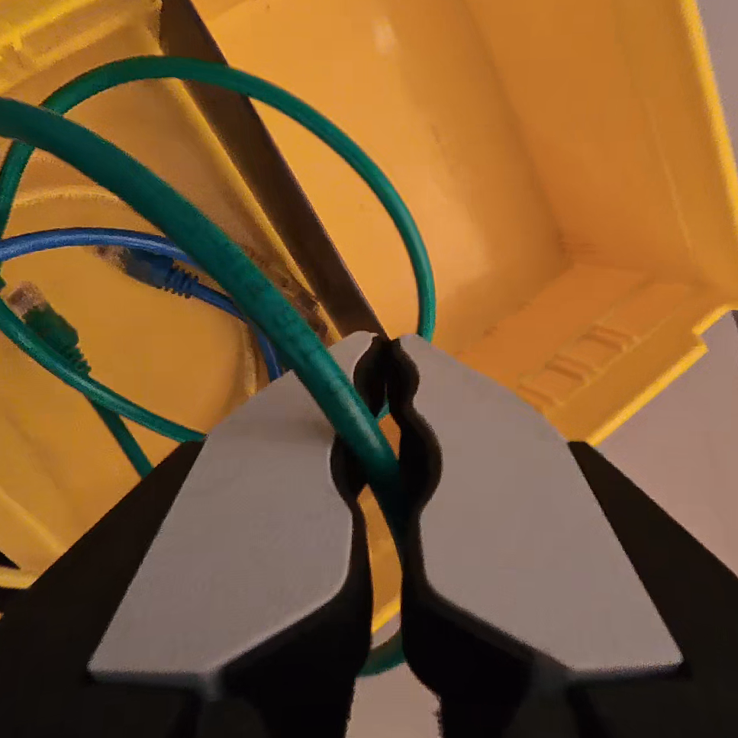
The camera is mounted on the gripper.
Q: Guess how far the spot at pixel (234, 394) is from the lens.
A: Approx. 28.2 centimeters
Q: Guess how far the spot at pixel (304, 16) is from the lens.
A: Approx. 25.5 centimeters
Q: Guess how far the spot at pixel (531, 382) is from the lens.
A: Approx. 27.5 centimeters
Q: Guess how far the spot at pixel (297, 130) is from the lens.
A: Approx. 26.4 centimeters
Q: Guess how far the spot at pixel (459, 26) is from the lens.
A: Approx. 27.8 centimeters
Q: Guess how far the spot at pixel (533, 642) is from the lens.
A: Approx. 6.5 centimeters
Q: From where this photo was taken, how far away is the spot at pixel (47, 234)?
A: Approx. 20.3 centimeters
